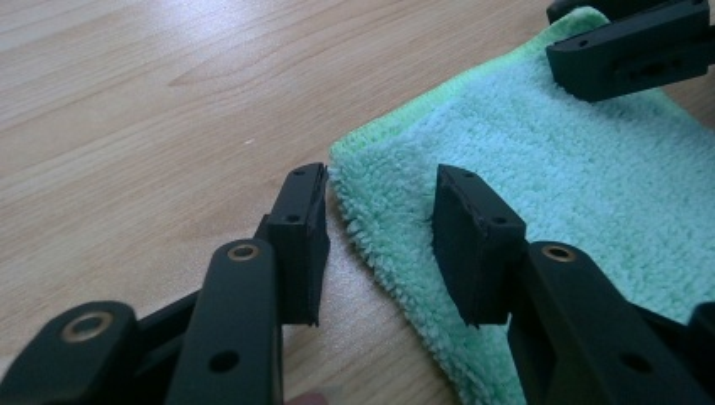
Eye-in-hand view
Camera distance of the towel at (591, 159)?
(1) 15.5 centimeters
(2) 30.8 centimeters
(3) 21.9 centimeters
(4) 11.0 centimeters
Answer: (4) 11.0 centimeters
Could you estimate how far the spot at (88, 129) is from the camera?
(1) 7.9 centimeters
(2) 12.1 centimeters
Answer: (2) 12.1 centimeters
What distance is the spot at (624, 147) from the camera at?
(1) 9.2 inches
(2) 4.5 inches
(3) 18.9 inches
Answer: (2) 4.5 inches
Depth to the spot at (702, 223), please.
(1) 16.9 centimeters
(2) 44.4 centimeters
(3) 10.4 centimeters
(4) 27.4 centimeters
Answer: (3) 10.4 centimeters
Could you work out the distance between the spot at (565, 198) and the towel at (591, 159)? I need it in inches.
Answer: 0.7 inches.
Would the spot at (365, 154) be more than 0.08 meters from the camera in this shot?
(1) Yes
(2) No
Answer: (1) Yes
